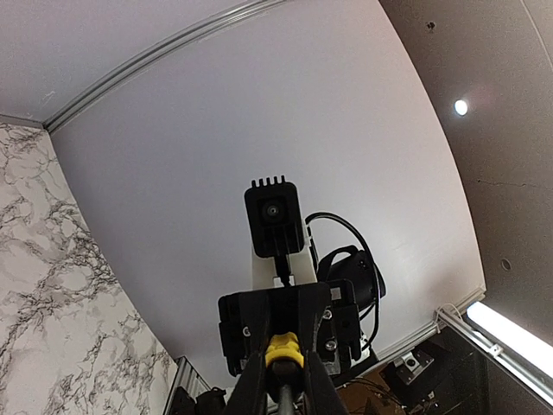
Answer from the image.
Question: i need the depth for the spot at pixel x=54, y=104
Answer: 52.2 cm

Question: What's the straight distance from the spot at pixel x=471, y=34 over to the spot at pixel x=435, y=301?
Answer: 178.4 cm

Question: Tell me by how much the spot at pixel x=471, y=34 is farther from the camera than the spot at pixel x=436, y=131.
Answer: 70.4 cm

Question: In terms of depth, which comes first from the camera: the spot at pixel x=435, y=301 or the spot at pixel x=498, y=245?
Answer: the spot at pixel x=435, y=301

